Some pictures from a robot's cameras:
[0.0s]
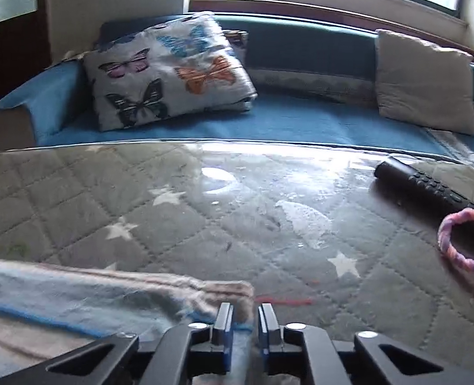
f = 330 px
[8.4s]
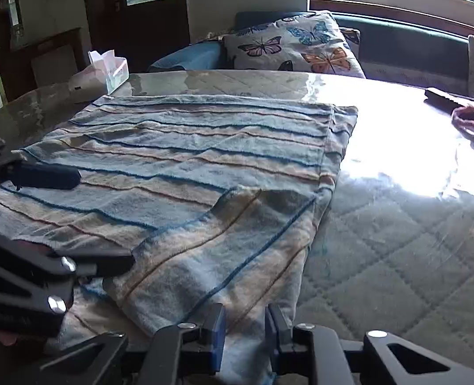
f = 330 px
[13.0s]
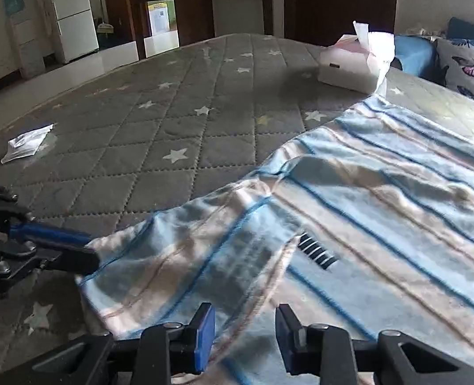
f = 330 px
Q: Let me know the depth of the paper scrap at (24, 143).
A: roughly 0.35 meters
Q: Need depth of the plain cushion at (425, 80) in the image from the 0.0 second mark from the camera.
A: roughly 1.39 meters
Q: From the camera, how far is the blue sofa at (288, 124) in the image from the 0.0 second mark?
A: roughly 1.23 meters
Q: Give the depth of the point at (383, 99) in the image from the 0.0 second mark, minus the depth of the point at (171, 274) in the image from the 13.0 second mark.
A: 1.28 meters
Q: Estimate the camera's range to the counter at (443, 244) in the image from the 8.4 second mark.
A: roughly 0.21 meters
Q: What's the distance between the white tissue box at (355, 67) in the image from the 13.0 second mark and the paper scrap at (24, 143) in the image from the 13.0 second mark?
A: roughly 0.44 meters
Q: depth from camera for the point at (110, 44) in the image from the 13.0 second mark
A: roughly 3.77 meters
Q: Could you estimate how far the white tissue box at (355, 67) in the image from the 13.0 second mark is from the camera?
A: roughly 0.40 meters
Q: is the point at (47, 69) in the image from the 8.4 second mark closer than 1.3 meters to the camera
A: no
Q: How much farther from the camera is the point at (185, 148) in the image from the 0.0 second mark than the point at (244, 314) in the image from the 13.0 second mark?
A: 0.16 meters
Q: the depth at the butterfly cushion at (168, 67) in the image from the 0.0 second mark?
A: roughly 1.20 meters
